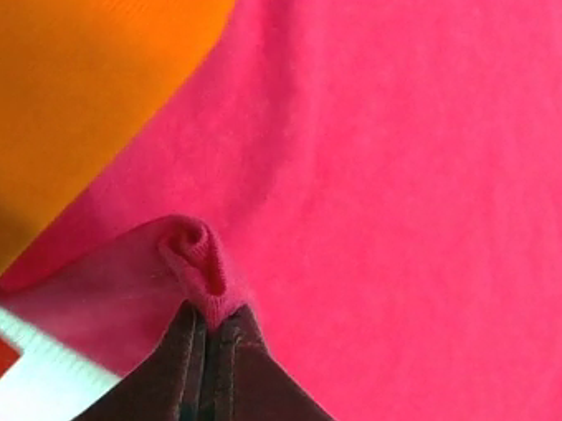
> Now find how far the spot at (x=480, y=126) is from the spot at (x=48, y=388). Measure in metres. Roughly is fine. Just the number.
0.20
> What's the camera depth reading for the spot at (x=480, y=126)? Measure in metres. Roughly is fine. Just the number.
0.29
> Distance of the spot at (x=430, y=281) from the lens? Measure in metres. Roughly is fine. Just the number.
0.29
